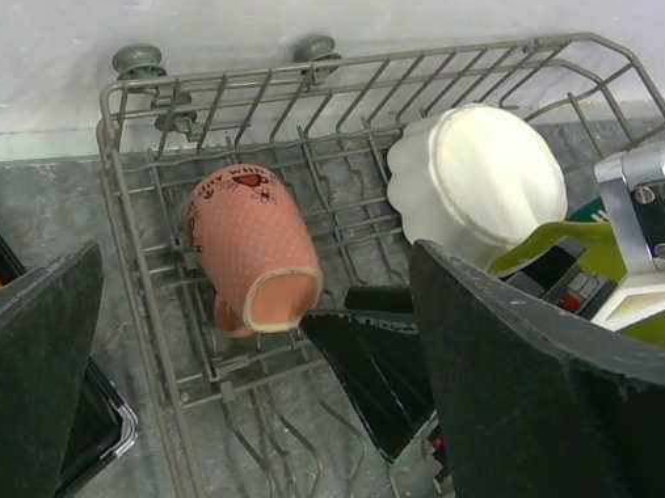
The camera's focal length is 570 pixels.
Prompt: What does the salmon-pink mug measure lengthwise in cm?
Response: 10.1 cm.

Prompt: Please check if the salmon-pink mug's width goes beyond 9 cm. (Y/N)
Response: N.

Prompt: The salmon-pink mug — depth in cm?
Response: 30.1 cm.

